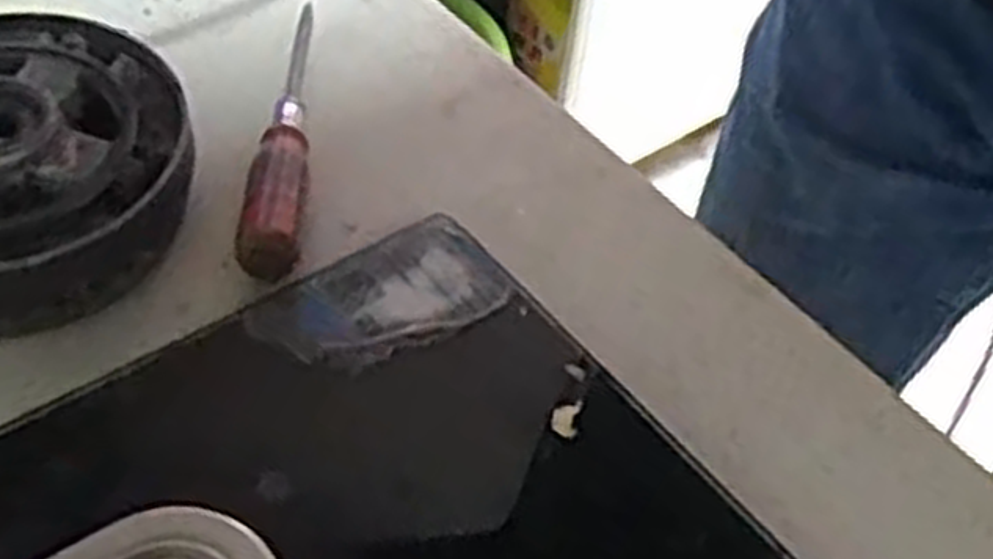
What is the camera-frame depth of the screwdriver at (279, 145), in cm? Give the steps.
Edges: (308, 2), (265, 286)
Real size parallel to the image plane ≈ 10.5 cm
Size in the image = √((308 - 265)² + (286 - 2)²) = 287 px
Focal length ≈ 1240 px
Distance = focal length × real size / size in the image = 1240 × 10.5 / 287 = 45.4 cm
